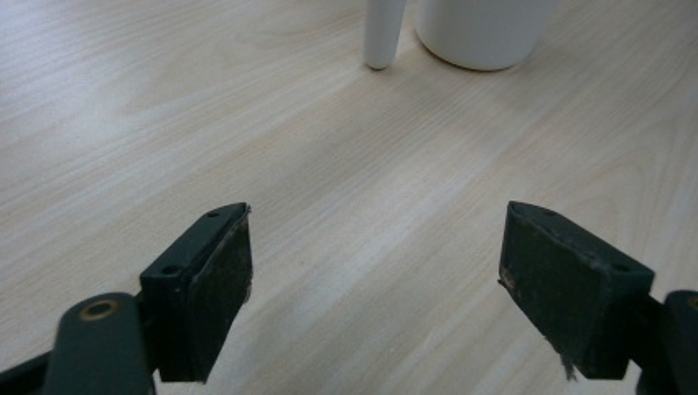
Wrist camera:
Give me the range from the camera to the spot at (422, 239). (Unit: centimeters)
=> Roughly 14.2 cm.
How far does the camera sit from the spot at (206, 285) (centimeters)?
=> I'd estimate 7.1 cm.
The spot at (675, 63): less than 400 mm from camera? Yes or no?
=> yes
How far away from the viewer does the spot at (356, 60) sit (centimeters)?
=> Somewhere near 20.1 cm.
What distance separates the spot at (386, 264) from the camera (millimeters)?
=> I'd estimate 135 mm.
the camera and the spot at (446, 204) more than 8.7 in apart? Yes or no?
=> no
